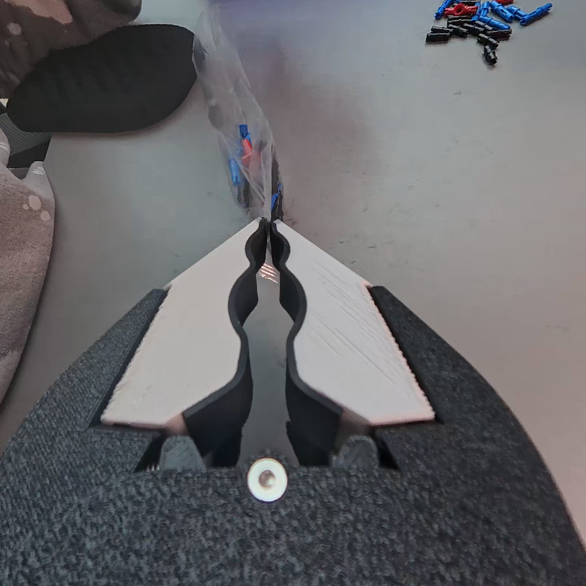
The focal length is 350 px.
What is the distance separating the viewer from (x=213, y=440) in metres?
0.075

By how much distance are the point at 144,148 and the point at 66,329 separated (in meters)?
0.147

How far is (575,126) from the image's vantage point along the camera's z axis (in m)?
0.206

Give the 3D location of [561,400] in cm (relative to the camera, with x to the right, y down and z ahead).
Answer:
(10.9, 4.3, 15.5)

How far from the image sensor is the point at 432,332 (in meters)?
0.086

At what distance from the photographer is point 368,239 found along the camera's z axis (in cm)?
19.7

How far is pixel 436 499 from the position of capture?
5.5 centimetres

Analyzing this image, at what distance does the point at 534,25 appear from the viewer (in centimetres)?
24.5

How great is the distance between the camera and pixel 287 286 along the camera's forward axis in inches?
4.15

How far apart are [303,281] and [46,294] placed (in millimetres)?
197

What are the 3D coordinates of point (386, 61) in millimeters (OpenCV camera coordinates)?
(71, -178, 254)

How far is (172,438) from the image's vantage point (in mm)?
63

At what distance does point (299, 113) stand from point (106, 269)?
174 mm

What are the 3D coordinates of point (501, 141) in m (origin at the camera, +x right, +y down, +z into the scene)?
(0.125, -0.093, 0.210)

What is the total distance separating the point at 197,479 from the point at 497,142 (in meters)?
0.240

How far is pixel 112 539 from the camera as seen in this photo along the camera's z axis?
48mm
